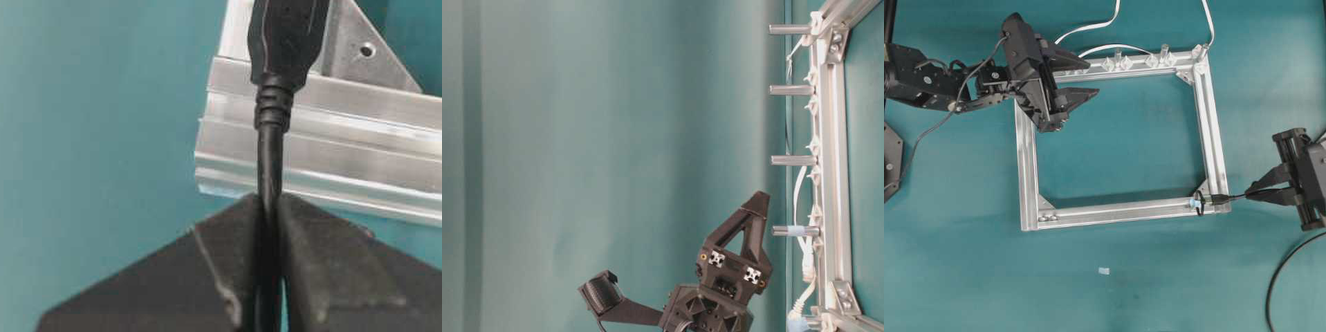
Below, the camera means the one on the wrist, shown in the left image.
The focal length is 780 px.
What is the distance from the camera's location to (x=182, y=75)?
24.7 cm

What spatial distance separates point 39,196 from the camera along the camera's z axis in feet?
0.771

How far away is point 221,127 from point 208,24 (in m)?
0.053

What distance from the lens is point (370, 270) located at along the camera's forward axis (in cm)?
10.7

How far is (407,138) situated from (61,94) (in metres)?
0.106

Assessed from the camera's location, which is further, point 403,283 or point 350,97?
point 350,97

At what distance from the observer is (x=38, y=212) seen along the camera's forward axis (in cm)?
23.4

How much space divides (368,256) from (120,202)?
13.4 cm

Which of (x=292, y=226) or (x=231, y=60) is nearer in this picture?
(x=292, y=226)

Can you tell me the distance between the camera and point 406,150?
0.706 ft

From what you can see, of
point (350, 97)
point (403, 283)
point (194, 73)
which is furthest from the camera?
point (194, 73)

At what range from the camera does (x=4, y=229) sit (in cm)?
23.2

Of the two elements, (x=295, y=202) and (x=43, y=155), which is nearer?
(x=295, y=202)

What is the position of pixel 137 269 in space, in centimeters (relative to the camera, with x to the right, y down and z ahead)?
(-1.2, 1.5, 11.2)

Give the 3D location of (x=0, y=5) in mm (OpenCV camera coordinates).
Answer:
(-70, -51, 253)

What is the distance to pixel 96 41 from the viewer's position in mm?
250

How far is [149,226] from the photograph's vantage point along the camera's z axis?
23.3 centimetres

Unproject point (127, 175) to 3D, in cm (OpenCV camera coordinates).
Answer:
(-2.8, 0.3, 23.8)

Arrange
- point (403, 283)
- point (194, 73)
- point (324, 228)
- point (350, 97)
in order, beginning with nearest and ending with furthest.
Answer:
point (403, 283)
point (324, 228)
point (350, 97)
point (194, 73)

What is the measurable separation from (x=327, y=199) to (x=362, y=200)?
11mm

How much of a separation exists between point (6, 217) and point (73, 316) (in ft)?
0.479

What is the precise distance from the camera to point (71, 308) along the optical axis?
9.7 centimetres

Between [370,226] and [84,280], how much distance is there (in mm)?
87
